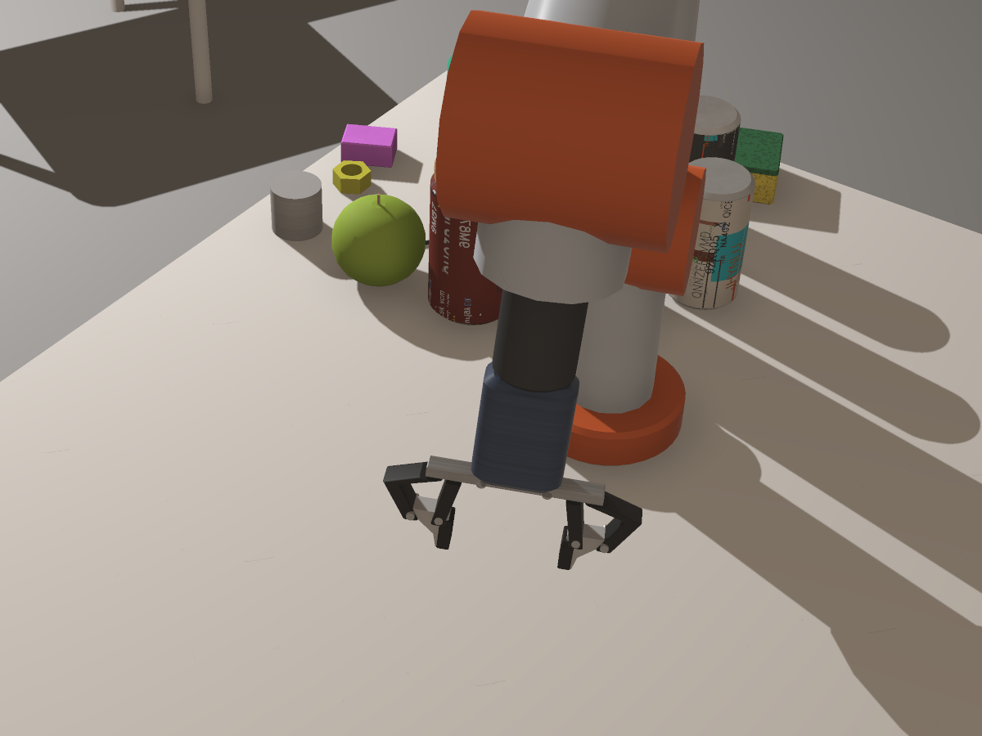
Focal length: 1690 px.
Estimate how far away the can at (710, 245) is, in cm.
147.9
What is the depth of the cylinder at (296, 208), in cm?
156.8
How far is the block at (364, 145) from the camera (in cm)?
163.0
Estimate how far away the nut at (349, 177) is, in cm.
160.1
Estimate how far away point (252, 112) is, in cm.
289.6
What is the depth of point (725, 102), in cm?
154.1
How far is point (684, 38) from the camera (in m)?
1.095
